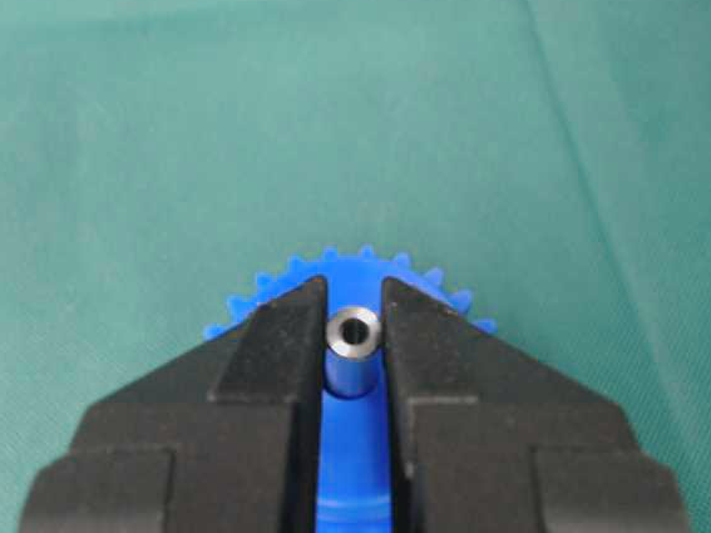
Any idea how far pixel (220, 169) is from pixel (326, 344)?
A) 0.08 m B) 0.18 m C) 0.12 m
C)
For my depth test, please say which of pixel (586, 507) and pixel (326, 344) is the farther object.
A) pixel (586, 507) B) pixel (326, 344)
B)
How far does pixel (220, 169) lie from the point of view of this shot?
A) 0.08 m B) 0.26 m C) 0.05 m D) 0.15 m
B)
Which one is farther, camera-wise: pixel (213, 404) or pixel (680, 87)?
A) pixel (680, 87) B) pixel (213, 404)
A)
